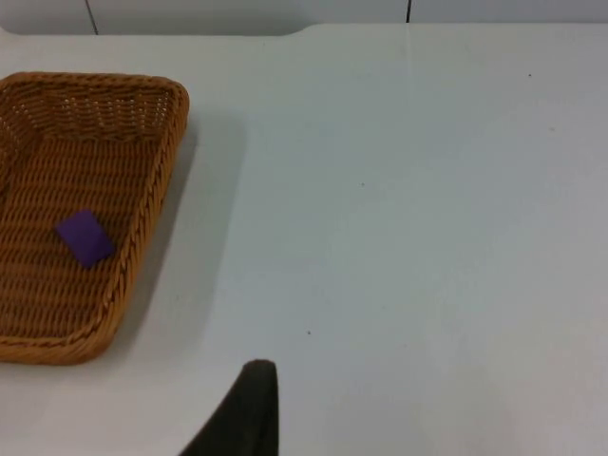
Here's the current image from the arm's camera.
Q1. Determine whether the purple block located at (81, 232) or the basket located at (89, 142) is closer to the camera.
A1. The purple block.

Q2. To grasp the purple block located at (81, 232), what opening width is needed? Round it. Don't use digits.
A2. Three centimetres.

